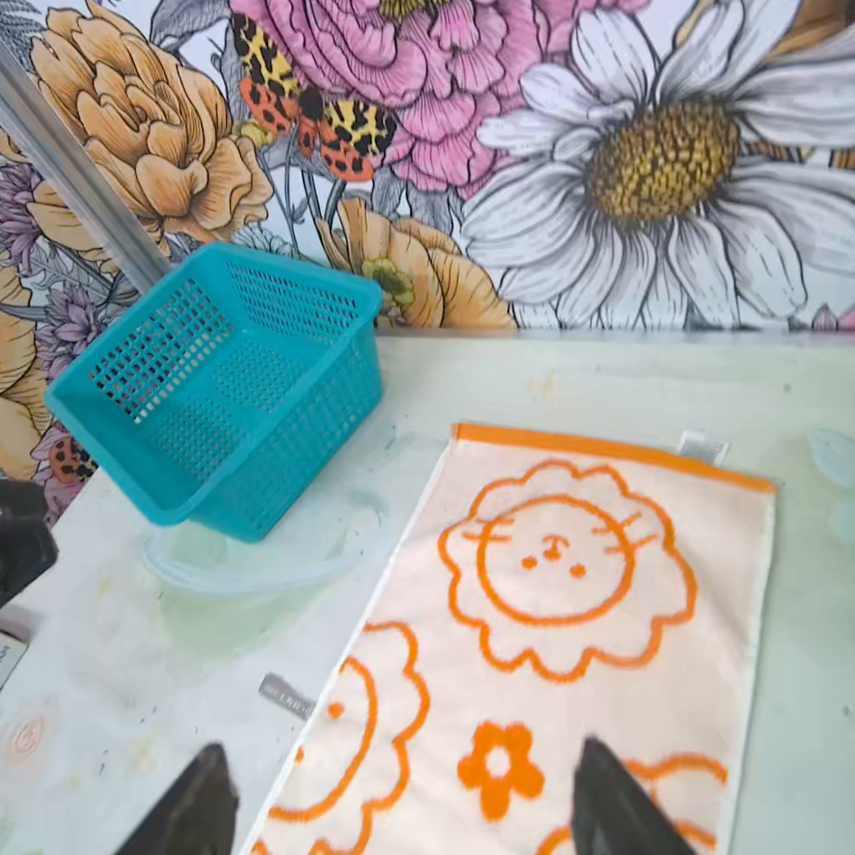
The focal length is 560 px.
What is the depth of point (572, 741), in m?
0.327
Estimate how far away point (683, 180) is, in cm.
40.0
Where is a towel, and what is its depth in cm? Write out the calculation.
Pixel: (566, 605)
Endpoints: (338, 670), (745, 731)
Apparent size = √((745 − 338)² + (731 − 670)²) = 412 px
Real size ≈ 25.3 cm
Distance = focal length × real size ÷ apparent size = 560 × 25.3 ÷ 412 = 34.4 cm
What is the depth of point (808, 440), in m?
0.375
